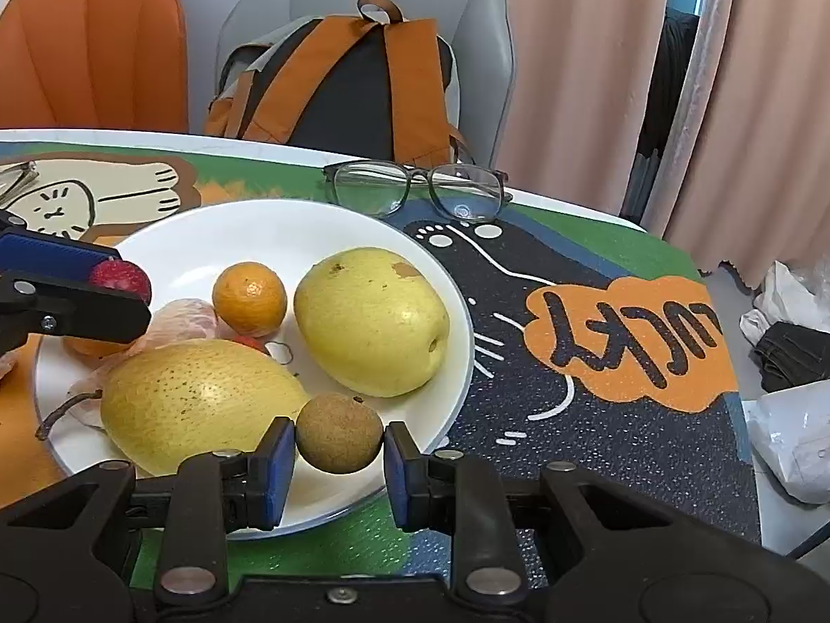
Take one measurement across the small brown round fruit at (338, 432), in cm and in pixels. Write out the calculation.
Actual span ~ 2.2 cm
Opposite edges: (329, 473), (347, 396)
Span in pixels = sqrt((347 - 329)**2 + (473 - 396)**2) = 79 px
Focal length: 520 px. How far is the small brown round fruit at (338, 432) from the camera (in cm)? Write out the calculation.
Depth = focal length * actual span / span in pixels = 520 * 2.2 / 79 = 14.5 cm
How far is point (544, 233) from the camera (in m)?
0.35
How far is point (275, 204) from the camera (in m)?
0.30
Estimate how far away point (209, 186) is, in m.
0.40
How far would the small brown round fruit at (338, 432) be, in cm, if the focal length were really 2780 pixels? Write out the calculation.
Depth = focal length * actual span / span in pixels = 2780 * 2.2 / 79 = 77.4 cm
